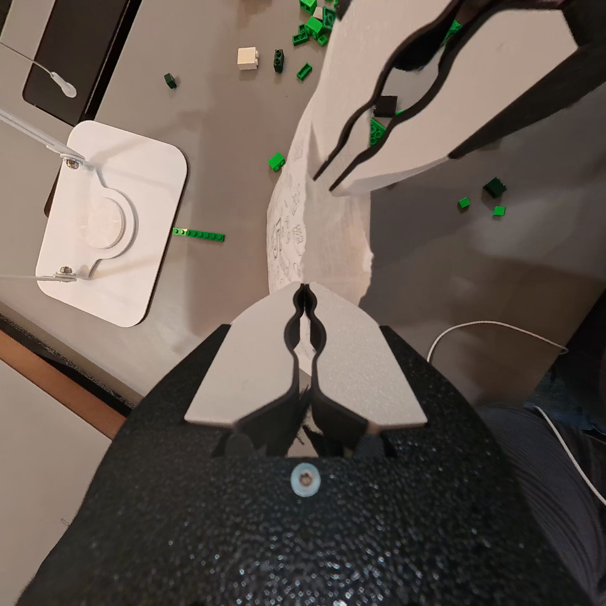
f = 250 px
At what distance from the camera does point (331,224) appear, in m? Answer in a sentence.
Measured from the camera, point (331,224) is 0.14 m away.

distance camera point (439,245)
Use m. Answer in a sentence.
In camera coordinates, point (439,245) has a depth of 0.26 m.

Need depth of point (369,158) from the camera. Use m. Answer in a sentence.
Point (369,158) is at a depth of 0.11 m.

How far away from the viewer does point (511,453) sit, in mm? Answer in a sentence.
From where the picture was taken, point (511,453) is about 171 mm away.

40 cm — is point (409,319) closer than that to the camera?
yes

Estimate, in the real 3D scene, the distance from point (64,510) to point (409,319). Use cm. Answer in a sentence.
As the crow flies, point (64,510) to point (409,319) is 44 cm.

